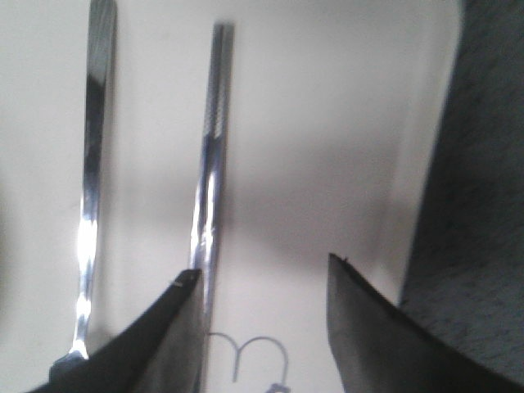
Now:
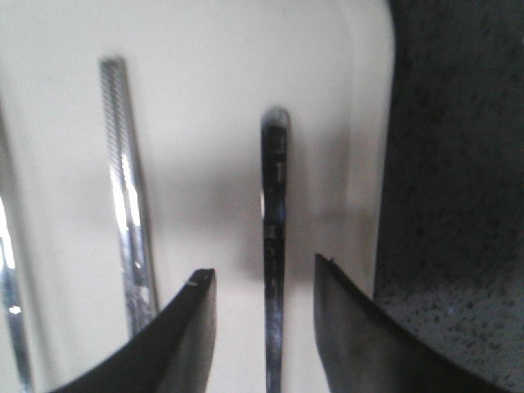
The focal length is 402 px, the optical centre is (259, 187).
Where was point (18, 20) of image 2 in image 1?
out of view
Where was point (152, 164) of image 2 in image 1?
[241, 118]
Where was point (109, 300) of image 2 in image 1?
[181, 237]
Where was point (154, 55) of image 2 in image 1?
[259, 27]
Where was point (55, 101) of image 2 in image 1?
[169, 57]
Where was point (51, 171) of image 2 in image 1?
[153, 116]
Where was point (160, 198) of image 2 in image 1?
[243, 149]
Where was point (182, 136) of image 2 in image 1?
[271, 97]
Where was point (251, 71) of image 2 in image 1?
[336, 49]
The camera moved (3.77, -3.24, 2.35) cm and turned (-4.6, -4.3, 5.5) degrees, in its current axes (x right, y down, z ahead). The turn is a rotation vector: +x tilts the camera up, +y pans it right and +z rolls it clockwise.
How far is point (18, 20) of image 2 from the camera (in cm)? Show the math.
Match in image 1: out of view, so can't triangulate
Estimated depth ≈ 12.5 cm
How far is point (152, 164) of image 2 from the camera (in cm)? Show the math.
Match in image 1: (241, 118)
Lens distortion: small
With the camera's turn undone = (241, 118) rotated by (4.6, 4.3, -5.5) degrees = (263, 85)
Disparity in x = 263 − 152 = 111 px
Pixels from centre = 263 − 259 = 4 px
Depth = (focal length × move right − pixels from centre × move ahead) ÷ disparity = (402 × 3.77 − 4 × 2.35) ÷ 111 = (1515.54 − 9.4) ÷ 111 = 1506.14 ÷ 111 = 13.6 cm
